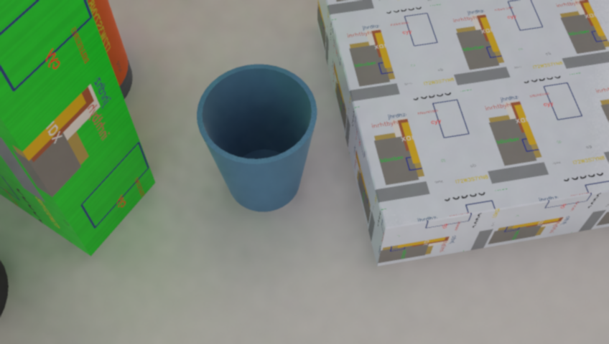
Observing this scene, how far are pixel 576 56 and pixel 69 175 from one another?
30.3cm

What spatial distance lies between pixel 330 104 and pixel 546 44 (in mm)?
141

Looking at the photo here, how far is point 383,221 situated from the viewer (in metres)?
0.393

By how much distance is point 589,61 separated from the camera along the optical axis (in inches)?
17.51

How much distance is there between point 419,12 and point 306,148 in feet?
0.423

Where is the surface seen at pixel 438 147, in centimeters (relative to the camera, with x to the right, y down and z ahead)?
(7.5, -1.4, 41.5)

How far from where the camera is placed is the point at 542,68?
0.442 meters

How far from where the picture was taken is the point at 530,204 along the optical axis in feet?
1.306

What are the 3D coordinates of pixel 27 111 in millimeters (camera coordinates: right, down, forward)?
(-122, -27, 324)

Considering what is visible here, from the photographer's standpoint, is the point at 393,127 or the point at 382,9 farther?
the point at 382,9

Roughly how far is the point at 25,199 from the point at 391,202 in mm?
209

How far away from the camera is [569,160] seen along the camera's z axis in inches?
16.17

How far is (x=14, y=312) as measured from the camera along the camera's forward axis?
1.391ft

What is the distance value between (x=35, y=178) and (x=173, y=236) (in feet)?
0.346

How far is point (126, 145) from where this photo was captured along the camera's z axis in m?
0.412

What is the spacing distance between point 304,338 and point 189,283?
0.245 feet

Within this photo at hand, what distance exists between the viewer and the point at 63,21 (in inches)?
12.38

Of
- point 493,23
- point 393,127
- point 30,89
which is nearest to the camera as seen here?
point 30,89

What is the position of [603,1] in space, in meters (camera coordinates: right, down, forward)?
(0.190, -0.108, 0.468)

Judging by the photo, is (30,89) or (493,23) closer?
(30,89)

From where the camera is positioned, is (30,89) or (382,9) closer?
(30,89)

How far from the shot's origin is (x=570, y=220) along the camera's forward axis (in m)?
0.428

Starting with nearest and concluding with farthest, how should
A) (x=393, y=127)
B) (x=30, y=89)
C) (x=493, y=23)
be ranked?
(x=30, y=89)
(x=393, y=127)
(x=493, y=23)
